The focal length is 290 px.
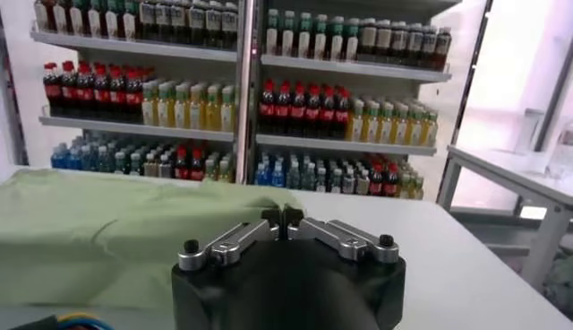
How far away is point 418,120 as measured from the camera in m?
1.403

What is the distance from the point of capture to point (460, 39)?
1399 mm

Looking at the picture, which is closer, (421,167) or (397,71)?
(397,71)

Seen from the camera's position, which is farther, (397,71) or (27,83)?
(27,83)

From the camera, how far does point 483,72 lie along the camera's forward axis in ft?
6.227

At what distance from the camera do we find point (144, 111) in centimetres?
136.4

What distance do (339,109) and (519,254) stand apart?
1148 mm

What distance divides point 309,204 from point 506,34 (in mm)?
2044

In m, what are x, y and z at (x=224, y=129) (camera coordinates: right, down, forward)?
(-0.312, -0.174, 1.398)

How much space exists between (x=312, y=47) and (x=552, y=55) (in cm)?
166.7

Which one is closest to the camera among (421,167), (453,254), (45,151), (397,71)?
(453,254)

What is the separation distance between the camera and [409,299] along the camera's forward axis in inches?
13.65

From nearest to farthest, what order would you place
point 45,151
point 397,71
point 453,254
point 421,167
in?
point 453,254
point 397,71
point 421,167
point 45,151

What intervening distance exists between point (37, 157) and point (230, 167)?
5.427 ft

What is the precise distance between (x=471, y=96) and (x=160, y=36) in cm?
190.9

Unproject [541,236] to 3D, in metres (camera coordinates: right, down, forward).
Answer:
(0.724, 0.201, 0.837)

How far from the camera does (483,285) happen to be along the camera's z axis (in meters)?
0.384

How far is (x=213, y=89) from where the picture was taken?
137.5cm

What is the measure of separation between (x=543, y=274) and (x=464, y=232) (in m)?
0.639

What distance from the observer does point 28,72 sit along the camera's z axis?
195.1 cm

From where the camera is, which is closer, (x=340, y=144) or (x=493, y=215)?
(x=340, y=144)

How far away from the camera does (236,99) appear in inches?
48.64

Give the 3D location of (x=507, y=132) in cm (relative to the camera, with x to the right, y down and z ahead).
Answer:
(151.7, -23.7, 202.7)
